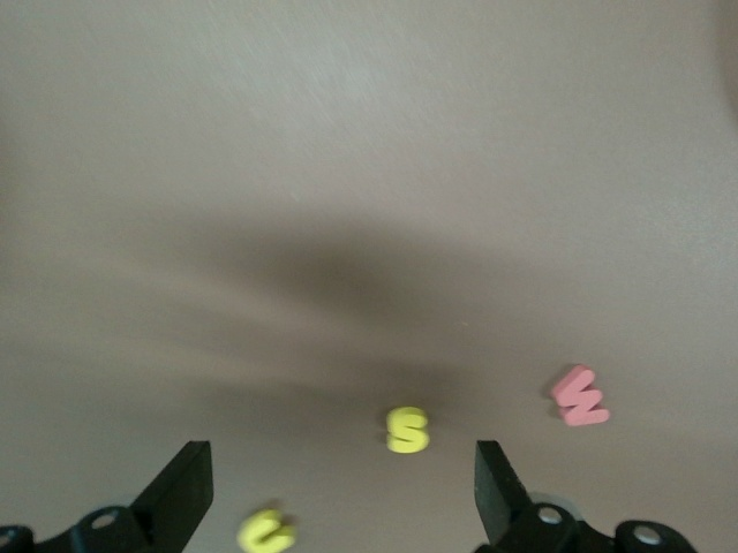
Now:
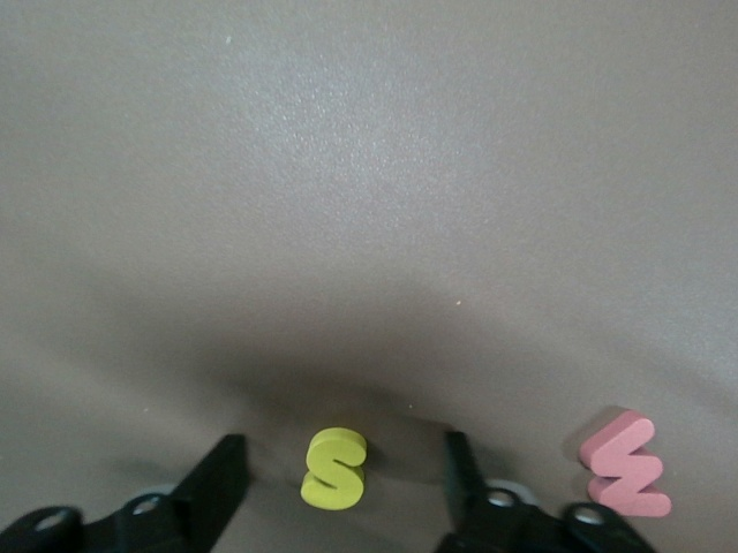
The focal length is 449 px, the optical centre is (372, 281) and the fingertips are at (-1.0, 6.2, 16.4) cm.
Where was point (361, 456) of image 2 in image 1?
[421, 421]
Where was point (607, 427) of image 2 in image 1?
[566, 377]
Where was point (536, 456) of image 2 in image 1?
[524, 400]
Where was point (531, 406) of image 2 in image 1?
[517, 372]
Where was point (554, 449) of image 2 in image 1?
[535, 394]
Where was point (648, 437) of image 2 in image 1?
[591, 379]
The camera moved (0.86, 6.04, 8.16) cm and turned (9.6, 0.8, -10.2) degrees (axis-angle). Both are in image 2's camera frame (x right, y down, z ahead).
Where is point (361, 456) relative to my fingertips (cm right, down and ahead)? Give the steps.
In image 1: (421, 421)
Lens distortion: small
Without the rotation = (421, 421) rotated by (-9.6, -0.8, 10.2) degrees = (384, 515)
Parallax in y = 515 - 456 = 59 px
Pixels from centre = 515 - 281 = 234 px
Depth = (focal length * move down - pixels from centre * move ahead) / parallax = (449 * 6.04 - 234 * 8.16) / 59 = (2711.96 - 1909.44) / 59 = 802.52 / 59 = 13.6 cm
Right of the camera = (x - centre x) * depth / focal length = (361 - 372) * 13.6 / 449 = -0.3 cm
Down from the camera = (y - centre y) * depth / focal length = (456 - 281) * 13.6 / 449 = 5.3 cm
From the fingertips = (right, down, depth) - fingertips = (-0.3, 5.3, 13.6) - (-1.0, 6.2, 16.4) = (0.7, -0.9, -2.8) cm
Between the fingers? maybe
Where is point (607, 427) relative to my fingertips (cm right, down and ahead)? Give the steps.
In image 1: (566, 377)
Lens distortion: small
Without the rotation = (566, 377) rotated by (-9.6, -0.8, 10.2) degrees = (542, 493)
Parallax in y = 493 - 427 = 66 px
Pixels from centre = 493 - 281 = 212 px
Depth = (focal length * move down - pixels from centre * move ahead) / parallax = (449 * 6.04 - 212 * 8.16) / 66 = (2711.96 - 1729.92) / 66 = 982.04 / 66 = 14.9 cm
Right of the camera = (x - centre x) * depth / focal length = (607 - 372) * 14.9 / 449 = 7.8 cm
Down from the camera = (y - centre y) * depth / focal length = (427 - 281) * 14.9 / 449 = 4.8 cm
From the fingertips = (right, down, depth) - fingertips = (7.8, 4.8, 14.9) - (-1.0, 6.2, 16.4) = (8.8, -1.4, -1.5) cm
Between the fingers? no
